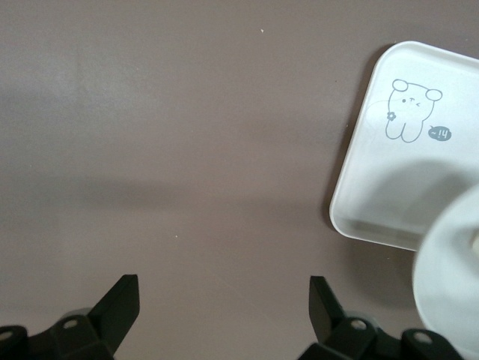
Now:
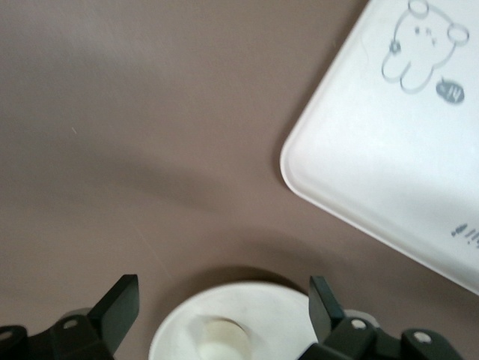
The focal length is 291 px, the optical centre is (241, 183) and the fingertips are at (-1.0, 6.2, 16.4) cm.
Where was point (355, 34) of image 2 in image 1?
[361, 117]
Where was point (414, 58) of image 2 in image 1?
[407, 119]
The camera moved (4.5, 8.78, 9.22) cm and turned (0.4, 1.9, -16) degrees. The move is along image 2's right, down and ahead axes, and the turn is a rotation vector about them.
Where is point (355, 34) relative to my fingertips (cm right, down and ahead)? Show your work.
In image 1: (361, 117)
Lens distortion: small
Corrected for the turn = (361, 117) rotated by (-0.4, -1.9, 16) degrees = (363, 154)
Parallax in y = 154 − 34 = 120 px
Pixels from centre = 154 − 183 = -29 px
Depth = (focal length × move down − pixels from centre × move ahead) / parallax = (291 × 8.78 − (-29) × 9.22) / 120 = (2554.98 − (-267.38)) / 120 = 2822.36 / 120 = 23.5 cm
Right of the camera ≈ 9.3 cm
Down from the camera ≈ -12.2 cm
Offset = (right, down, depth) − fingertips = (9.3, -12.2, 23.5) − (-1.0, 6.2, 16.4) = (10.3, -18.4, 7.1) cm
Between the fingers? no
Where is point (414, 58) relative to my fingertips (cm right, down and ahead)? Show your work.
In image 1: (407, 119)
Lens distortion: small
Corrected for the turn = (407, 119) rotated by (-0.4, -1.9, 16) degrees = (405, 168)
Parallax in y = 168 − 58 = 110 px
Pixels from centre = 168 − 183 = -15 px
Depth = (focal length × move down − pixels from centre × move ahead) / parallax = (291 × 8.78 − (-15) × 9.22) / 110 = (2554.98 − (-138.3)) / 110 = 2693.28 / 110 = 24.5 cm
Right of the camera ≈ 14.7 cm
Down from the camera ≈ -10.6 cm
Offset = (right, down, depth) − fingertips = (14.7, -10.6, 24.5) − (-1.0, 6.2, 16.4) = (15.7, -16.8, 8.1) cm
Between the fingers? no
